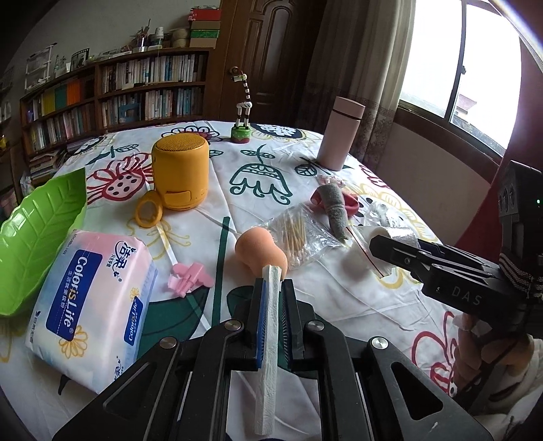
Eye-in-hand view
Prompt: What is the distance between the camera and the white cloth located at (339, 305)?
Response: 19.0 centimetres from the camera.

Prompt: How much distance lies between the peach sponge located at (259, 249) and pixel (208, 323), point to point?
Response: That's roughly 7.9 centimetres.

Prompt: Please tell me the depth of the round yellow speaker as seen from the camera.
Response: Roughly 20.9 centimetres from the viewpoint.

